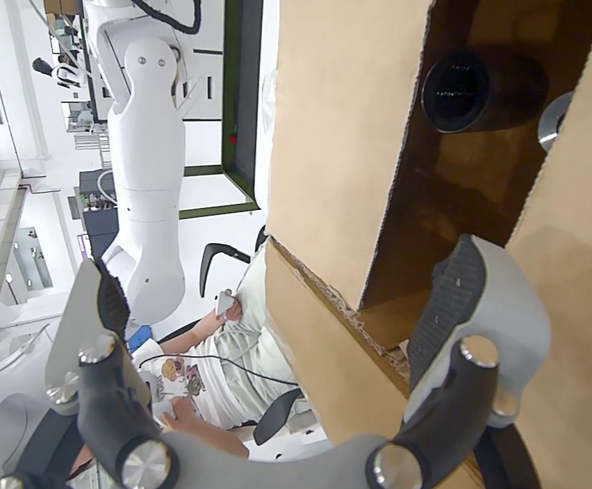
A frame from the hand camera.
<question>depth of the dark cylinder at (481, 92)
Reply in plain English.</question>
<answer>About 19.6 cm from the camera.</answer>
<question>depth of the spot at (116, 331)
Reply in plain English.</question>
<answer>About 9.6 cm from the camera.</answer>
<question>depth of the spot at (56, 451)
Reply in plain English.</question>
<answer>About 6.8 cm from the camera.</answer>
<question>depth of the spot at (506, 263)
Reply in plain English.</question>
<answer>About 8.9 cm from the camera.</answer>
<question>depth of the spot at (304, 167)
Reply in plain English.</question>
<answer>About 23.0 cm from the camera.</answer>
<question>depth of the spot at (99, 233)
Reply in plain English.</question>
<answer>About 540.4 cm from the camera.</answer>
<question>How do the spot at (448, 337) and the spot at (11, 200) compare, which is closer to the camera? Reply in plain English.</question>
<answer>The spot at (448, 337) sits closer.</answer>
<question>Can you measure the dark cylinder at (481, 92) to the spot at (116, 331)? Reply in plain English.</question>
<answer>Somewhere around 22.5 cm.</answer>
